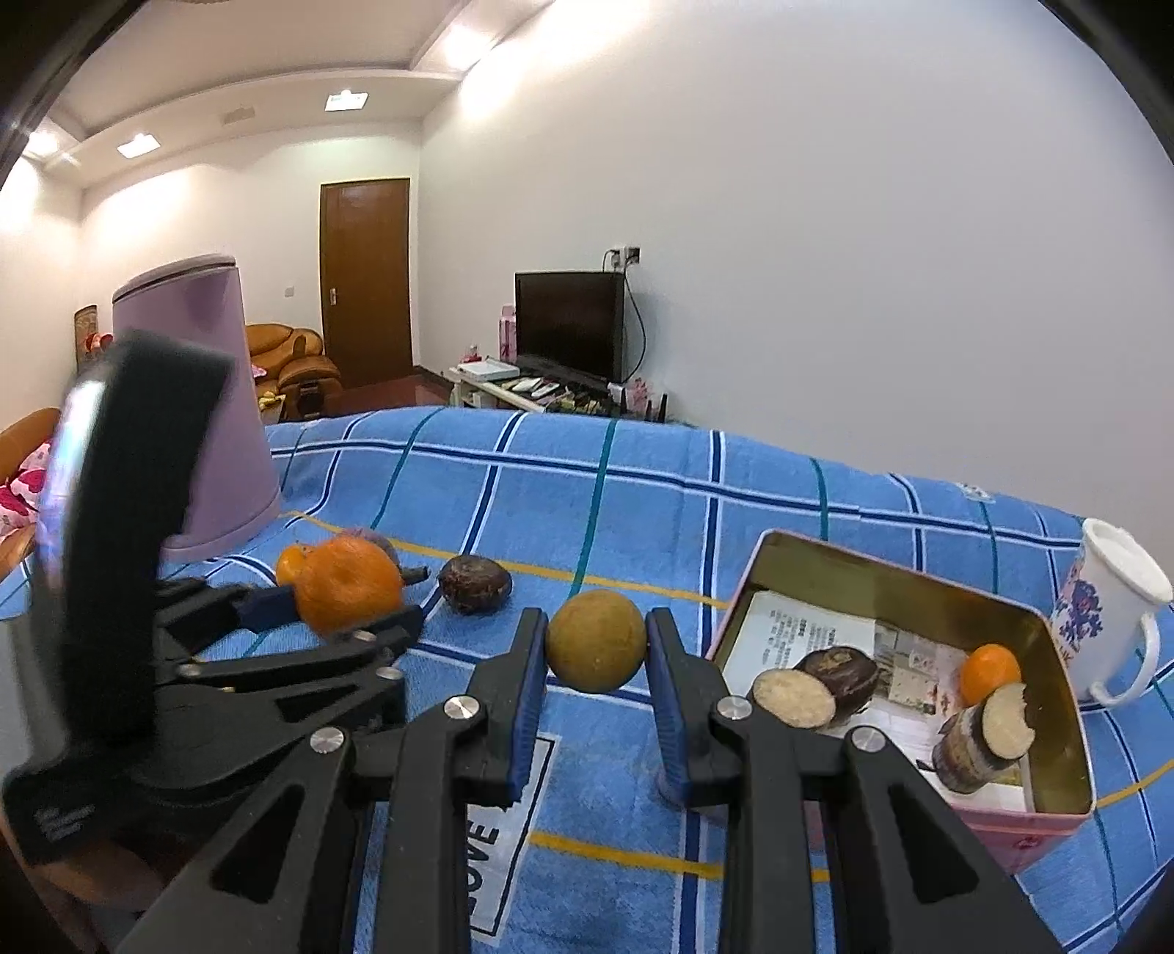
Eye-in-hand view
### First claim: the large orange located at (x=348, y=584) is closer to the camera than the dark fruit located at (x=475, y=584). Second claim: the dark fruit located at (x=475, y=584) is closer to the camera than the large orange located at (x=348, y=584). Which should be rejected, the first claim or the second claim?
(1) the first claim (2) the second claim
(2) the second claim

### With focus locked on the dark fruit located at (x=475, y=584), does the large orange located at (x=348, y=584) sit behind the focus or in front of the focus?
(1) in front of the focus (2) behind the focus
(1) in front of the focus

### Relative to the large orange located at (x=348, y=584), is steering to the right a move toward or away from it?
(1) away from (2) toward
(1) away from

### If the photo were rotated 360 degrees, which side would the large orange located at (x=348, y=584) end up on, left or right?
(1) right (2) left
(2) left

